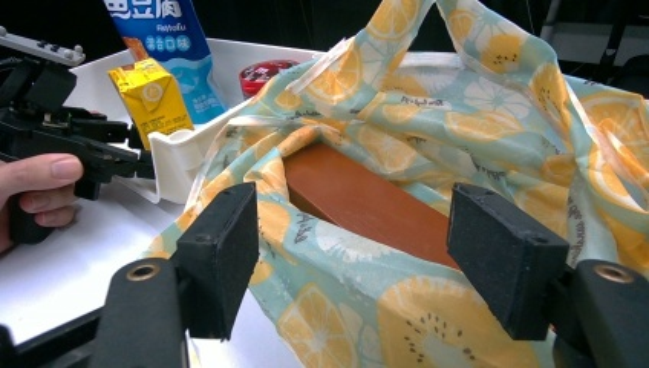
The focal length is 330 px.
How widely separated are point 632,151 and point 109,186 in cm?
40.5

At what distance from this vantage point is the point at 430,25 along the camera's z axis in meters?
1.830

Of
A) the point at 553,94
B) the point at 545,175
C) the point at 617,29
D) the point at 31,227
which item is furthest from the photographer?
the point at 617,29

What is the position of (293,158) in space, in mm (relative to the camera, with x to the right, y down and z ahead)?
(-22, -18, 241)

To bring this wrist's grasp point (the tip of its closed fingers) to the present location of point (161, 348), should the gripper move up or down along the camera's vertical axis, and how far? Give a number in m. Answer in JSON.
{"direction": "down", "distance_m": 0.018}

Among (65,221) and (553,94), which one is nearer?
(553,94)

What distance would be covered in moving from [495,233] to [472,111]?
0.157 metres

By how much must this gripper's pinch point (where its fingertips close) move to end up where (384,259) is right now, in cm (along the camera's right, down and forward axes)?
(1.4, 2.1, 1.0)

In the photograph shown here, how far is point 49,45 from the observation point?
239 millimetres

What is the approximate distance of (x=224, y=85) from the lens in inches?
17.85

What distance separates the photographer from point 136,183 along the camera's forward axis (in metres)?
0.305

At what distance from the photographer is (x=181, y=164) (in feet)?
0.815

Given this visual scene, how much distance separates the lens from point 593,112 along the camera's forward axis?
0.150 meters

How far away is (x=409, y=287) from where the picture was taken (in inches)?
4.40

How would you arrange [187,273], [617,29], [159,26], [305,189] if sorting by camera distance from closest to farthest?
[187,273], [305,189], [159,26], [617,29]

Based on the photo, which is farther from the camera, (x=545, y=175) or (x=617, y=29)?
(x=617, y=29)

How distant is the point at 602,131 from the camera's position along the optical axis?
14.4 centimetres

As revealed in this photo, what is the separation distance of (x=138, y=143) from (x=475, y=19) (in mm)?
311

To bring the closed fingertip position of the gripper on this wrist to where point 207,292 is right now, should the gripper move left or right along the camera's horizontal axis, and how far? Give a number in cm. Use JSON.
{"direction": "left", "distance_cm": 3.4}

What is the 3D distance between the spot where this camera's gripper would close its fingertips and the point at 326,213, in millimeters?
89

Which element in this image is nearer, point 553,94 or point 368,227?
point 553,94

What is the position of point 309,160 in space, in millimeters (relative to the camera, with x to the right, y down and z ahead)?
(-10, -17, 238)

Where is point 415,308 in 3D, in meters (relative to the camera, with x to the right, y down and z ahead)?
(0.030, 0.041, 0.108)

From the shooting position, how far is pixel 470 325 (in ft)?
0.273

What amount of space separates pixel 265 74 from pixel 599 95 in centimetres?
26.0

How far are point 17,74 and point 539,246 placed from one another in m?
0.319

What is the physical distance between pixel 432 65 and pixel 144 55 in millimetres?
339
